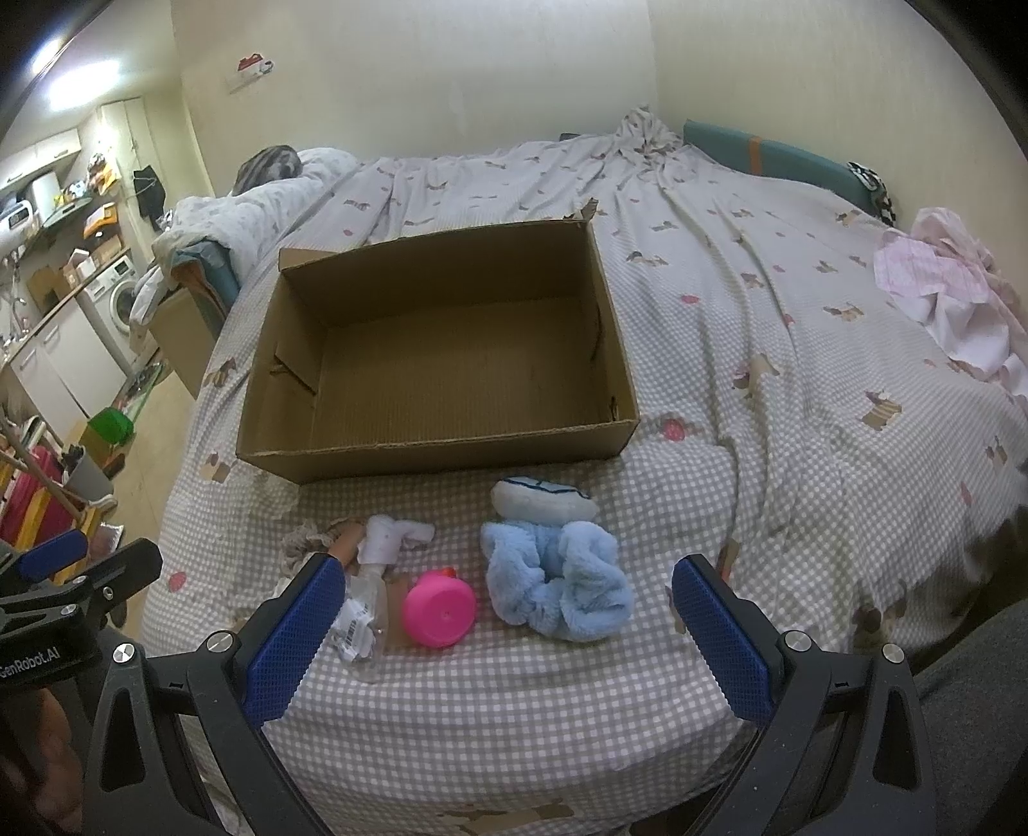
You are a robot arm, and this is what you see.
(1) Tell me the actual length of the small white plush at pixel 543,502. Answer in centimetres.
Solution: 6.6 centimetres
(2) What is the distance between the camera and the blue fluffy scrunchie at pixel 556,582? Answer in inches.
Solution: 8.0 inches
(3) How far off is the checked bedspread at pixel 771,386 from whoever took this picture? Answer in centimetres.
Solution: 28.7 centimetres
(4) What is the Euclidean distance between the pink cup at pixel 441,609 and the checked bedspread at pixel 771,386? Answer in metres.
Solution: 0.315 metres
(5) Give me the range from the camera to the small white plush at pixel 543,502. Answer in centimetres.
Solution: 22.5 centimetres
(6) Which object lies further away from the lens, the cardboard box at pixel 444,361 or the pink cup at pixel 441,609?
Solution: The cardboard box
